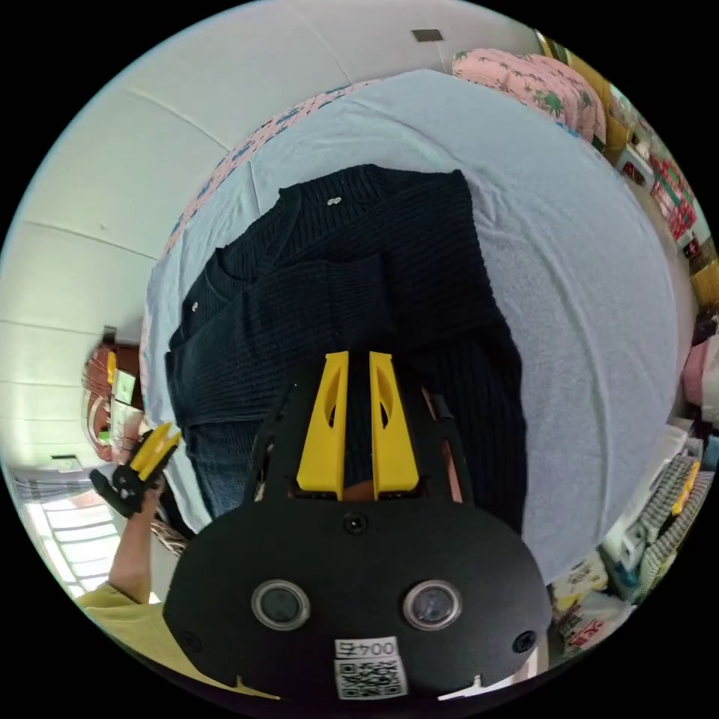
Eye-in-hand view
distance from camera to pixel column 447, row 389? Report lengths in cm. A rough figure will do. 18
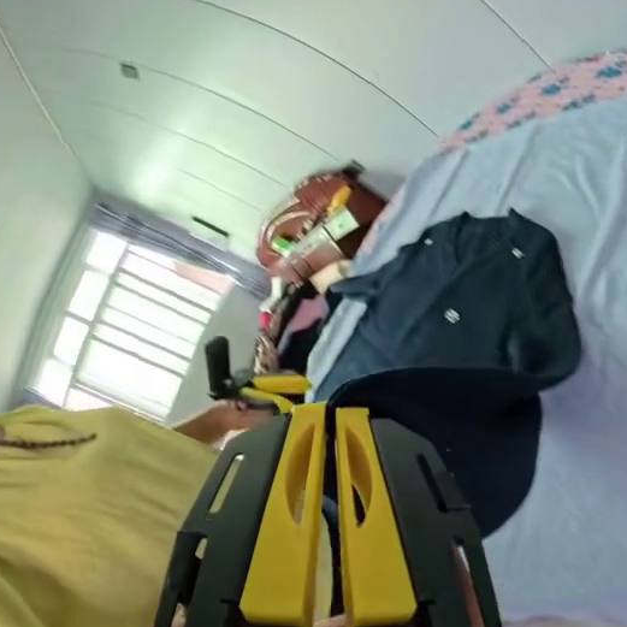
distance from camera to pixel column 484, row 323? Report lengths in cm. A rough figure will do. 52
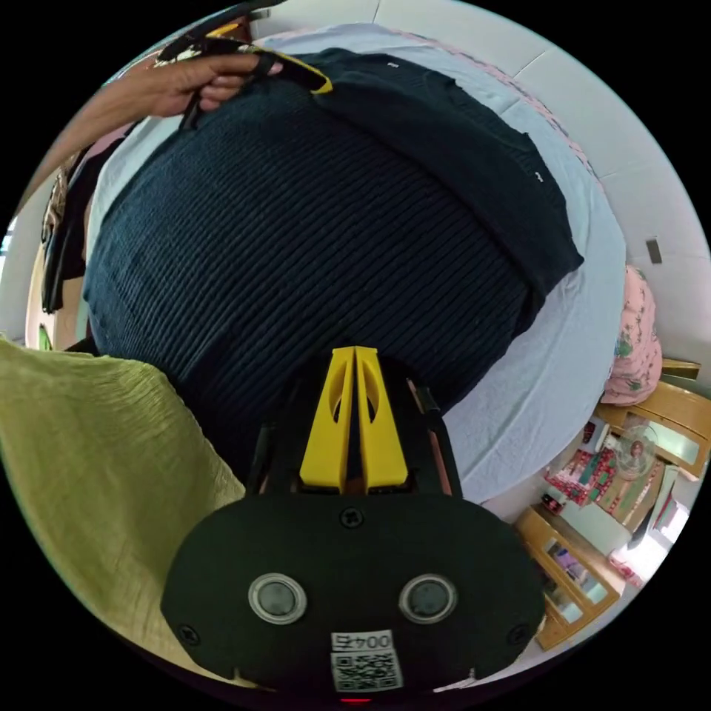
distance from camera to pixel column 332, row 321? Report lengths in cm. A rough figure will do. 19
